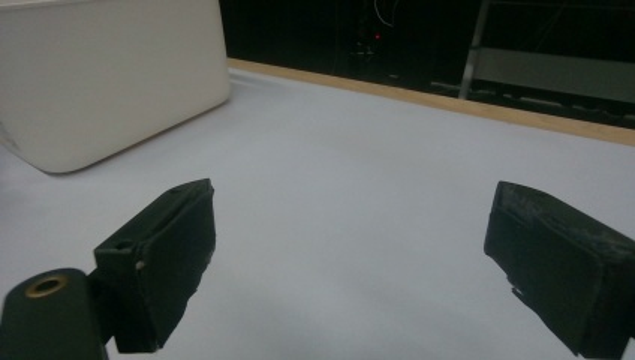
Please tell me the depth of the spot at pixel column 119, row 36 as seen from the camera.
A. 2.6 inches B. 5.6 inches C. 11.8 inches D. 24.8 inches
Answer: C. 11.8 inches
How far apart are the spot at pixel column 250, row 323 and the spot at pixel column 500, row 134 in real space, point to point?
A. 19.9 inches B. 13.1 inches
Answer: B. 13.1 inches
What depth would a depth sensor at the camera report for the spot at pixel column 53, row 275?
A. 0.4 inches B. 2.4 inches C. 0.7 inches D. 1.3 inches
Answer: B. 2.4 inches
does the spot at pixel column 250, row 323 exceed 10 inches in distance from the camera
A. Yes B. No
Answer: B. No
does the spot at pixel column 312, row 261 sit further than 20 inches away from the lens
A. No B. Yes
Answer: A. No
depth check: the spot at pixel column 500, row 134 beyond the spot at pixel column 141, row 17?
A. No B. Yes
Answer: B. Yes
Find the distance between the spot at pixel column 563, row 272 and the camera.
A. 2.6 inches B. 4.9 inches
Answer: A. 2.6 inches
